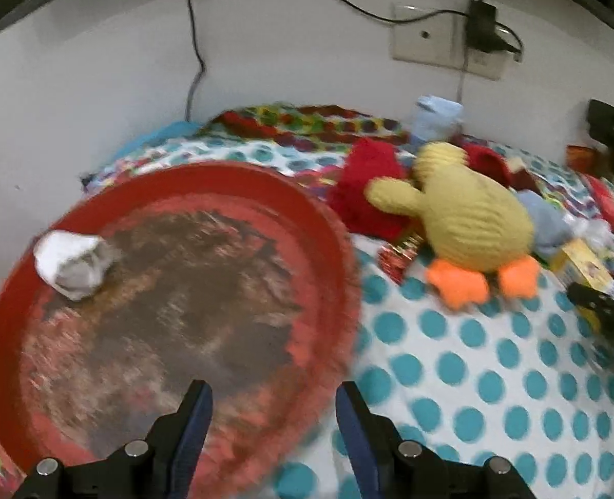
(1) So how far is point <506, 208> from the red tray at <22, 267>?
Solution: 42.5cm
(2) Figure out the depth difference between point <306, 97> and the closer red tray at <22, 267>
Solution: 19.1cm
(3) Tell me if point <506, 208> is beyond 33cm from the camera.
Solution: nope
(4) the depth at the white sock ball at <73, 265>?
Solution: 20.9cm
